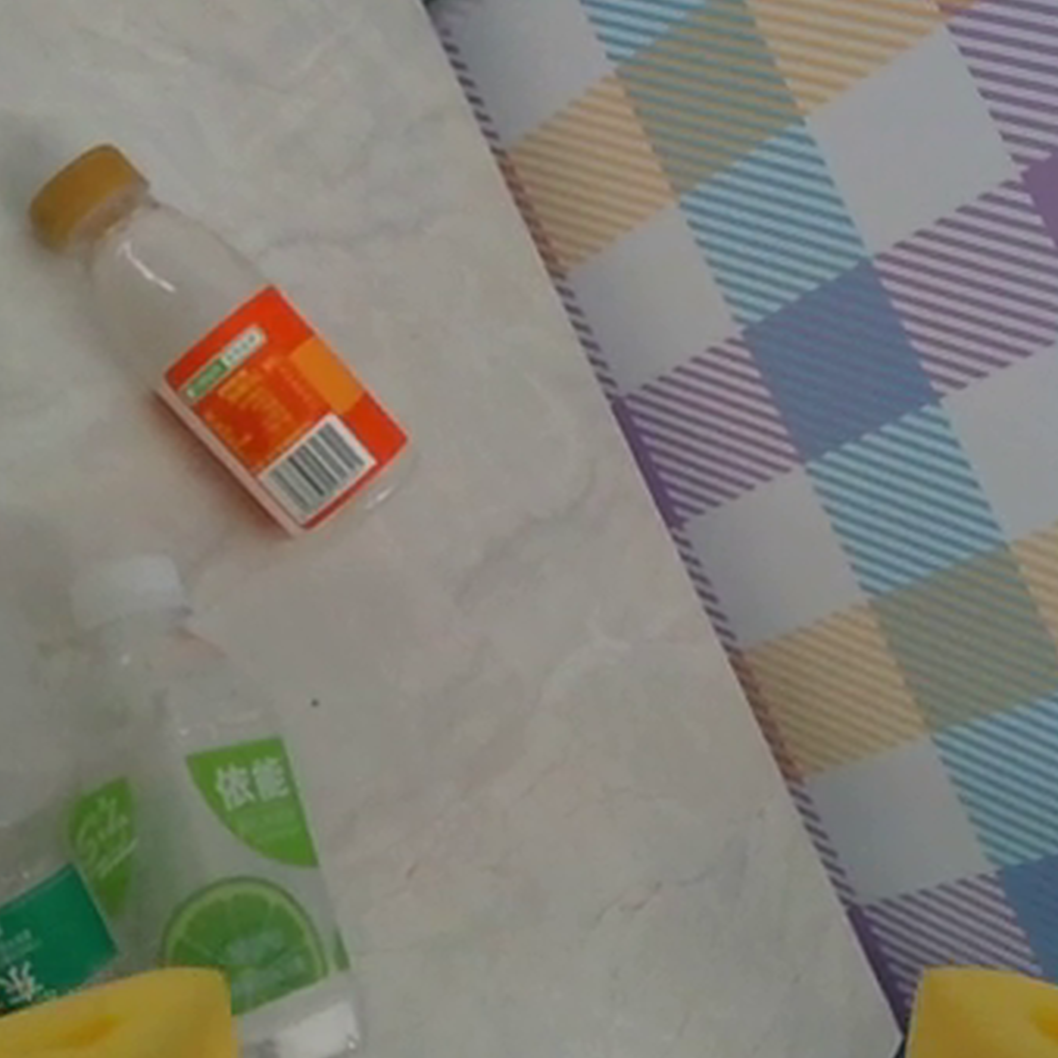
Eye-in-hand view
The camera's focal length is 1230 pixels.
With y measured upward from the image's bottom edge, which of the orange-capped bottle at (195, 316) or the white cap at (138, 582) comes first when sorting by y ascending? the white cap
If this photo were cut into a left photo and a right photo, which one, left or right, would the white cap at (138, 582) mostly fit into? left
